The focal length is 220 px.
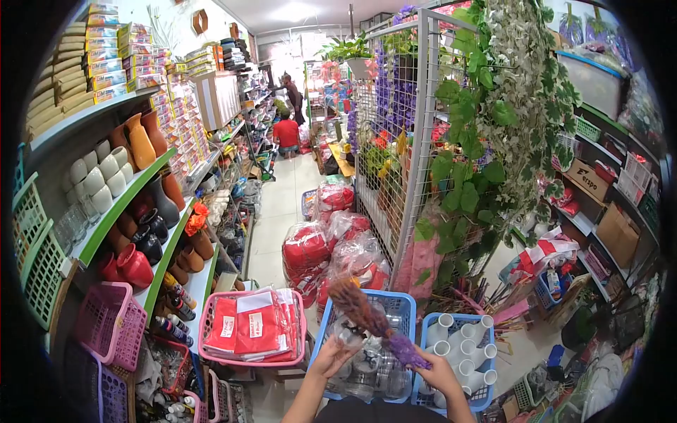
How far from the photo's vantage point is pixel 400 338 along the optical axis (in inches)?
15.69

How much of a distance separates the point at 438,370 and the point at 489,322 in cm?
43.9

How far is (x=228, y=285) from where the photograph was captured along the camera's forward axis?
139.4cm

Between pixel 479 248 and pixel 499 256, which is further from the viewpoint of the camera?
pixel 499 256

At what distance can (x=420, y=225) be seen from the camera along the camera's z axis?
74.4cm

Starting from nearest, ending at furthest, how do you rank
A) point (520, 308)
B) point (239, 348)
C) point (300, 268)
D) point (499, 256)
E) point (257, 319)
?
point (239, 348), point (257, 319), point (520, 308), point (300, 268), point (499, 256)

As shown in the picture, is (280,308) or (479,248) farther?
(479,248)

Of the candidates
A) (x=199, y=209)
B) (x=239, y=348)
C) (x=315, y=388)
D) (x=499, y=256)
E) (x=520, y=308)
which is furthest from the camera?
(x=499, y=256)

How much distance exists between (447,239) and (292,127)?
3211 millimetres

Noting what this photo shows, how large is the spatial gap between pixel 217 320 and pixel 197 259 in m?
0.577

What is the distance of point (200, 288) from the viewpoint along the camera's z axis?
3.428 feet

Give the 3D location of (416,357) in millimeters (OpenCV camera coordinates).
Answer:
(160, 323, 370)

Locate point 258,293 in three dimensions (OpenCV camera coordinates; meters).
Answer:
(-0.346, 0.342, 0.784)

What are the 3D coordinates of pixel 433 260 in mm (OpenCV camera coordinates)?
(352, 197, 776)

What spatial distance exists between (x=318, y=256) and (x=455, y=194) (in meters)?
1.096

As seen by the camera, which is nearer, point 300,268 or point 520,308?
point 520,308

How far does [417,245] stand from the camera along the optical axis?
2.552 feet

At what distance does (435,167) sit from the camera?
61.0cm

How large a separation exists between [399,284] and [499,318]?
2.161 ft

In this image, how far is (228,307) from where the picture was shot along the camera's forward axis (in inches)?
28.89

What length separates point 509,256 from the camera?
1673mm

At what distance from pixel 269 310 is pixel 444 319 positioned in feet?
2.131

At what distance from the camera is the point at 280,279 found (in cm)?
189.7
